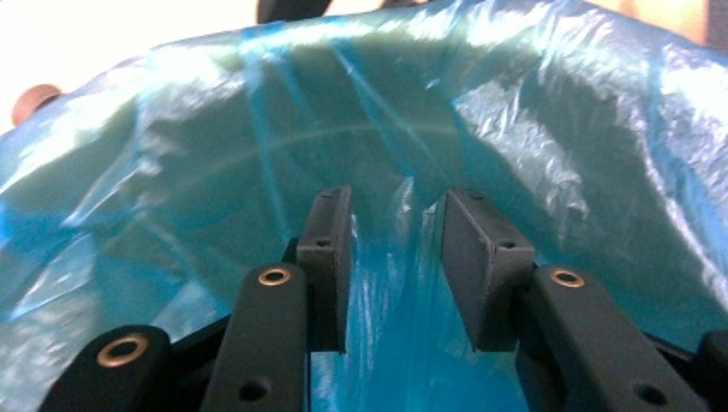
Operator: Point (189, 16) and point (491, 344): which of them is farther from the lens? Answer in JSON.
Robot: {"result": "point (189, 16)"}
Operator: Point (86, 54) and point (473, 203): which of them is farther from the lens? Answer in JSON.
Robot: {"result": "point (86, 54)"}
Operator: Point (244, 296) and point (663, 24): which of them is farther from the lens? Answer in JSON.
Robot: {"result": "point (663, 24)"}
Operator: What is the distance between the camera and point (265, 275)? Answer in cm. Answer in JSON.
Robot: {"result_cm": 7.0}
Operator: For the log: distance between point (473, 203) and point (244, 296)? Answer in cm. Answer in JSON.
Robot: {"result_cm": 5.9}
